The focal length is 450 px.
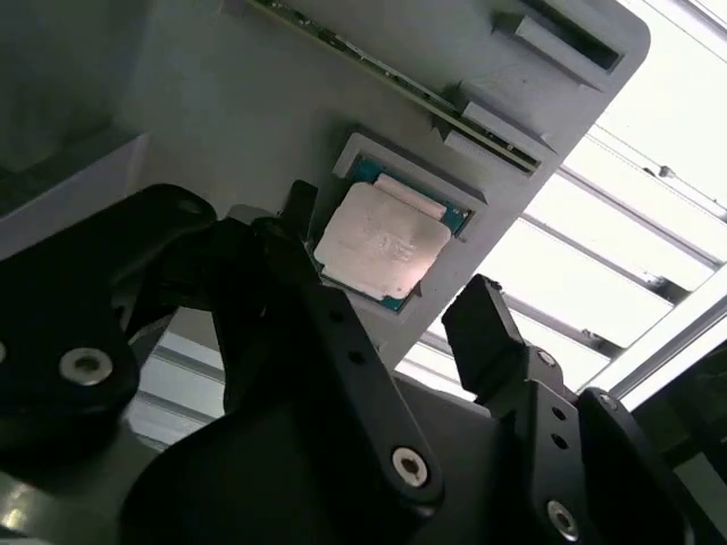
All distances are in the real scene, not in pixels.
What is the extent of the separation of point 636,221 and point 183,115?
0.187 m

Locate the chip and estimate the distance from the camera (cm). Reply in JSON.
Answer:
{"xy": [382, 242], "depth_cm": 17.3}

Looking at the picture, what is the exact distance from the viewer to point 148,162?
0.175 m

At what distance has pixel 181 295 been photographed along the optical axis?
0.094 meters

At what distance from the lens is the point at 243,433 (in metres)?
0.064

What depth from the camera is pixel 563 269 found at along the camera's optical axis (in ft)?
0.658

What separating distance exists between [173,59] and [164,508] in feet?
0.494

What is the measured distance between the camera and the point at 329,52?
152 millimetres

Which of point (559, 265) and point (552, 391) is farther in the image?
point (559, 265)

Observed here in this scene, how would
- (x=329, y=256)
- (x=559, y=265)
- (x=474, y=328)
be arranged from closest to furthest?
(x=474, y=328) → (x=329, y=256) → (x=559, y=265)

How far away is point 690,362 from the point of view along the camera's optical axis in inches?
8.85

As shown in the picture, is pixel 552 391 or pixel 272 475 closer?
pixel 272 475

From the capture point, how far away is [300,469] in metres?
0.064

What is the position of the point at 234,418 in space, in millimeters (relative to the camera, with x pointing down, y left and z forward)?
(22, 19, 67)

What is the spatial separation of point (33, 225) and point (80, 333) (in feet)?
0.270

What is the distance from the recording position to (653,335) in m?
0.217

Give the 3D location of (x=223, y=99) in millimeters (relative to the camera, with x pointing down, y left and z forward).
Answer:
(-62, 50, 161)

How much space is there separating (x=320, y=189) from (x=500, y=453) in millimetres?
124
